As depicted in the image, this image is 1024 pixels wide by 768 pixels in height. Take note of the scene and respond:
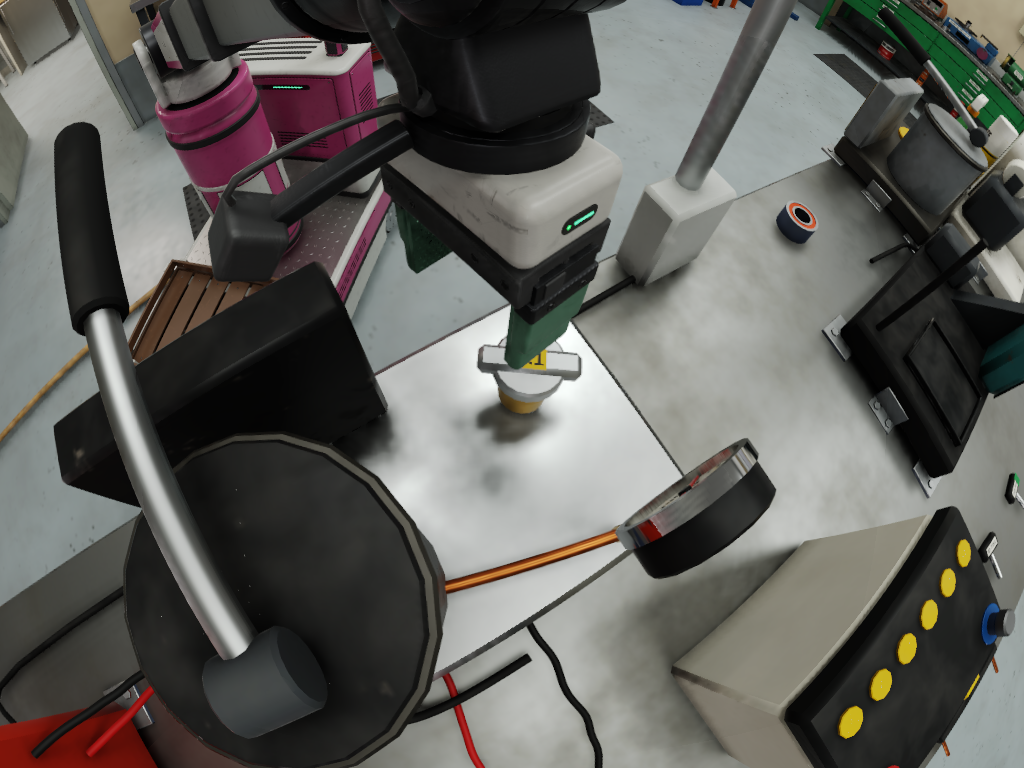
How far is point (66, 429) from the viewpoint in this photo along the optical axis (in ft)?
0.62

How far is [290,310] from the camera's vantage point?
0.23 meters

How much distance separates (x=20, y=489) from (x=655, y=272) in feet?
6.84

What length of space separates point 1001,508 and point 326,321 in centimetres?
90.6

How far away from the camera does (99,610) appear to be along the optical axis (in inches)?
12.33

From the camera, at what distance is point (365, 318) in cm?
141.0

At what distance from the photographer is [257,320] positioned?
22.3 centimetres

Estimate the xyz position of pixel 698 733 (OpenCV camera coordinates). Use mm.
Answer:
(172, 322, 335)

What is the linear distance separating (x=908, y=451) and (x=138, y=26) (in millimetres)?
3000

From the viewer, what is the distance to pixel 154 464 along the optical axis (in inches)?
5.32

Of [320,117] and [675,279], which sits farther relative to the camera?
[320,117]

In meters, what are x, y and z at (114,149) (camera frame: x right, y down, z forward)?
(-2.086, -1.230, 1.677)

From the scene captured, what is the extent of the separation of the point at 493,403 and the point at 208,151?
2.882 feet

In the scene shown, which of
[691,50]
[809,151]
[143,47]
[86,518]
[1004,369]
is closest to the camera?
[1004,369]

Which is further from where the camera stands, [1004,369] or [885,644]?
[1004,369]

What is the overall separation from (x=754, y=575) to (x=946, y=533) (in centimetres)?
20.5

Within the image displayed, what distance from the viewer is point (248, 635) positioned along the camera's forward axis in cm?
13.2

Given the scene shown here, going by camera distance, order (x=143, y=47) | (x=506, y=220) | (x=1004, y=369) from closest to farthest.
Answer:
(x=506, y=220)
(x=1004, y=369)
(x=143, y=47)

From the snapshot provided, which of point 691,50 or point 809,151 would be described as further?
point 691,50

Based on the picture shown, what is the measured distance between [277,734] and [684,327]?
494 mm

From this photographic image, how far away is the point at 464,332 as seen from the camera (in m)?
0.41

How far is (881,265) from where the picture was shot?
579 millimetres

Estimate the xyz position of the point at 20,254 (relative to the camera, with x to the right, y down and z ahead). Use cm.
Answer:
(-244.2, -64.3, 140.5)
